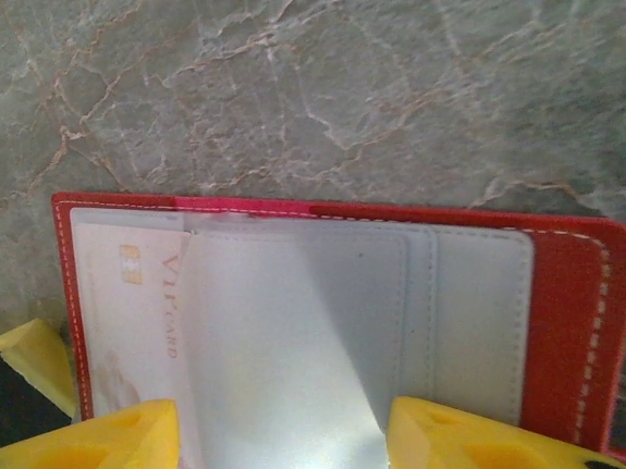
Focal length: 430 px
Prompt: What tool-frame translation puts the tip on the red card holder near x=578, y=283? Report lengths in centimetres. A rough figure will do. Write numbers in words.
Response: Five centimetres right / four centimetres up / one centimetre back.

